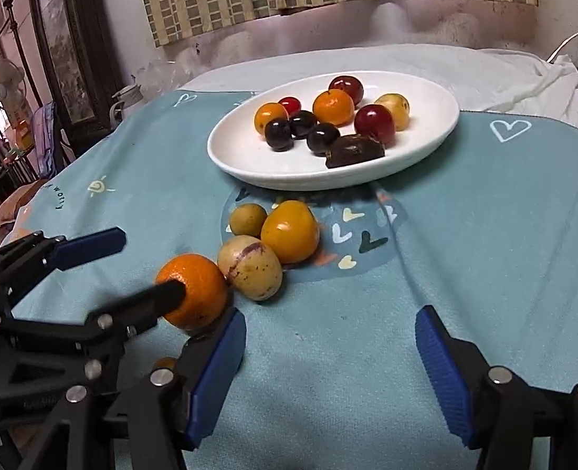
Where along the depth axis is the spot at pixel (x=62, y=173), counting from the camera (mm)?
471 mm
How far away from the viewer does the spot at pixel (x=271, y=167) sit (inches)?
11.9 in
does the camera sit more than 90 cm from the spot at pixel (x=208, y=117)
no
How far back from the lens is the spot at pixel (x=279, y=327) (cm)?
17.9 cm
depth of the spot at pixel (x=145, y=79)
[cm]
118.0 cm
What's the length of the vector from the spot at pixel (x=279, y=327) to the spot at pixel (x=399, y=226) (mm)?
96 mm
